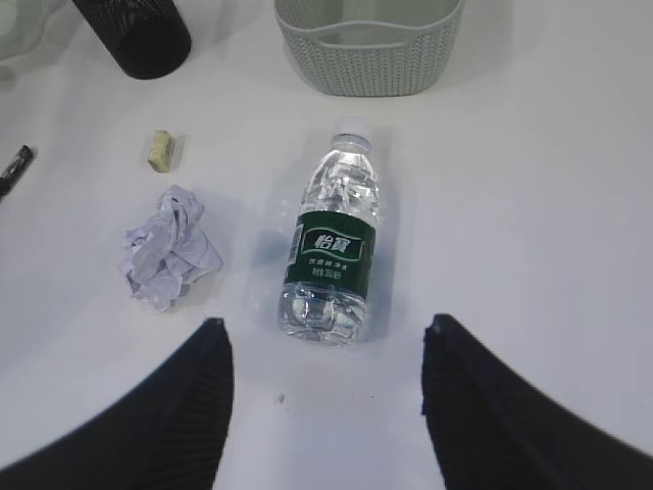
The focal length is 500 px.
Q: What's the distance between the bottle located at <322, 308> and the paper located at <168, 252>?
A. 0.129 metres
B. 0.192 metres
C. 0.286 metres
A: A.
